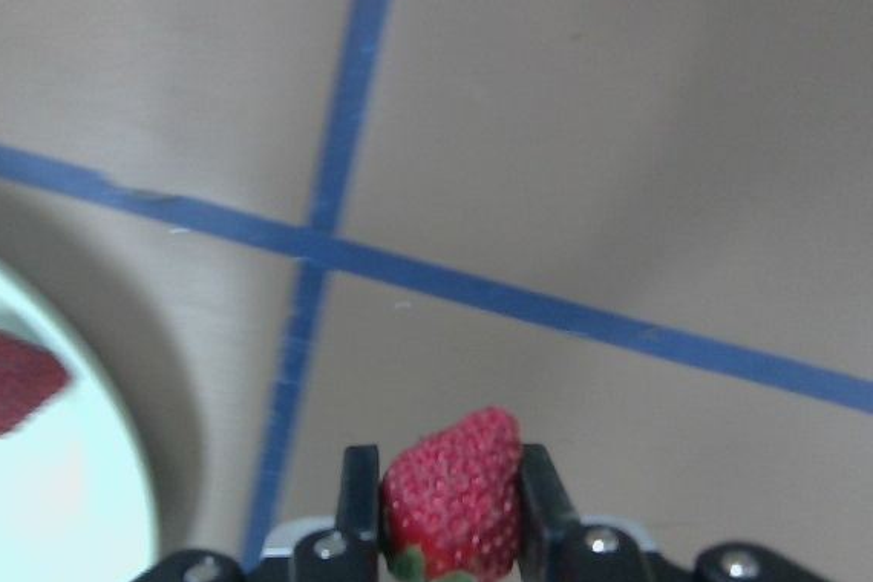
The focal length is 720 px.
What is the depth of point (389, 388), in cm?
22.3
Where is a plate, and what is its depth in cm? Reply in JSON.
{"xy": [20, 526], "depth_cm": 23.6}
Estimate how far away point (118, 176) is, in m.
0.20
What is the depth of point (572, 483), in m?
0.23
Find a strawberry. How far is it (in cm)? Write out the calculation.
Pixel: (449, 490)
Edges: (381, 503), (518, 506)
Size in pixels = sqrt((518 - 381)^2 + (506 - 503)^2) = 137 px
Real size ≈ 2.6 cm
Distance from the camera = focal length * real size / size in pixels = 720 * 2.6 / 137 = 13.7 cm
